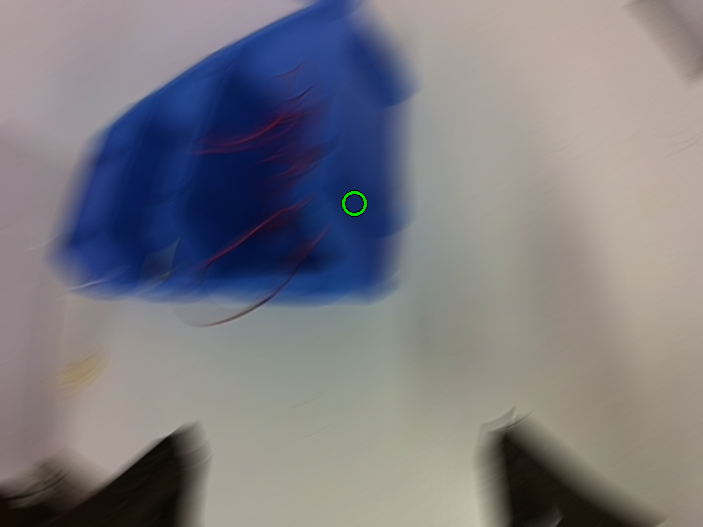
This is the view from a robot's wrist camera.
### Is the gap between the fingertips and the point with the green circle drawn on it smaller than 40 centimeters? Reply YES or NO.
YES.

